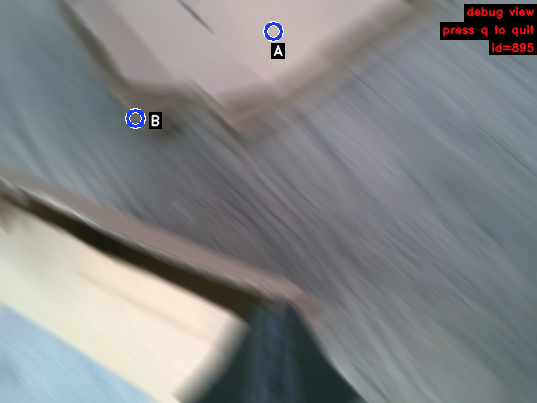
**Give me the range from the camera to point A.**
13.1 inches

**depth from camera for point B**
11.6 inches

